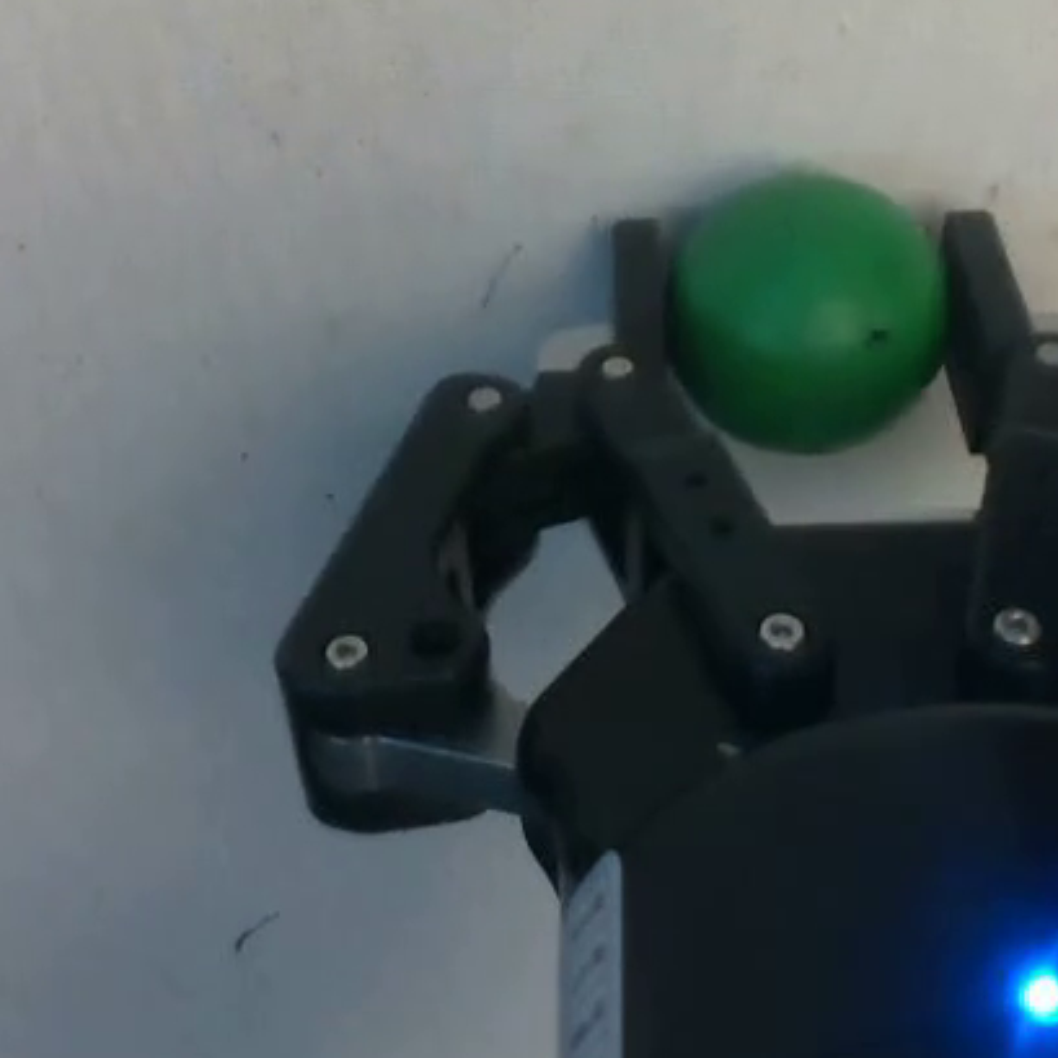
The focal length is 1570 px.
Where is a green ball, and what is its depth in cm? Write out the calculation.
Pixel: (800, 311)
Endpoints: (808, 172), (808, 453)
Span in the image = 453 − 172 = 281 px
Real span ≈ 4.2 cm
Distance = focal length × real span ÷ span in the image = 1570 × 4.2 ÷ 281 = 23.5 cm
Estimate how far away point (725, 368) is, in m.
0.230
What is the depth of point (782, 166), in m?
0.248
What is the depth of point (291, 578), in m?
0.292
